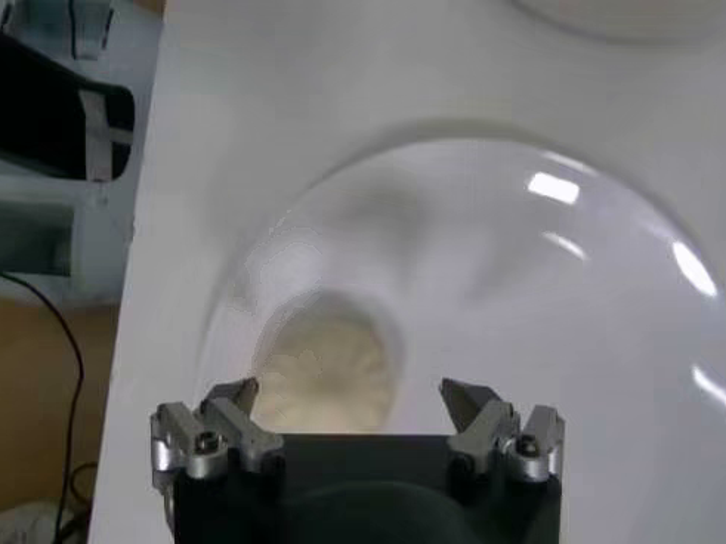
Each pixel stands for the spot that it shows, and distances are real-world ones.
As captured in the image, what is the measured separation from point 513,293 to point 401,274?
0.228 ft

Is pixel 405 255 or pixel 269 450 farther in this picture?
pixel 405 255

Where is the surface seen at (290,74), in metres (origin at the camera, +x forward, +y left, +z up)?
(0.319, 0.048, 0.129)

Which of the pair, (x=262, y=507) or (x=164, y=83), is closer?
(x=262, y=507)

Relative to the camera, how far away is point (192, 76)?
31.6 centimetres

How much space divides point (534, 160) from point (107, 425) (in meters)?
0.30

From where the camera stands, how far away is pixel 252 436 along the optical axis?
15.0cm

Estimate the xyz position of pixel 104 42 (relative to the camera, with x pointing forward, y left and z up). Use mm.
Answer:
(866, 475, 422)

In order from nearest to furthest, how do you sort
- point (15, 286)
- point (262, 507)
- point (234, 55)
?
1. point (262, 507)
2. point (234, 55)
3. point (15, 286)

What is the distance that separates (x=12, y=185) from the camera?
2.591ft

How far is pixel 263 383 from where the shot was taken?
25.0 centimetres

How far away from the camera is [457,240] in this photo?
304 mm

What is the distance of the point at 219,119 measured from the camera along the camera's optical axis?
31.3 centimetres

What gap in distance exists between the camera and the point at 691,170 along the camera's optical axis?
12.77 inches

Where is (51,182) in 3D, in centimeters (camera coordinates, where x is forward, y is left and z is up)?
(79.2, 52.9, 15.2)

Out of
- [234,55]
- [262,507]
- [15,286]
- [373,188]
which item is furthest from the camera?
[15,286]

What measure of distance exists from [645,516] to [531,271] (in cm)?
15.7

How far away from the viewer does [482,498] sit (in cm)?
13.8

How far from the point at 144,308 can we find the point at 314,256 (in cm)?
11.2

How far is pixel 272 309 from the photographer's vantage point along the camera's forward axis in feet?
0.94

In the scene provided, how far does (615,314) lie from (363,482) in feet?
0.75

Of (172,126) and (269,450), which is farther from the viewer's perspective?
(172,126)

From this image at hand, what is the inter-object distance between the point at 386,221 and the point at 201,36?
17.6 centimetres
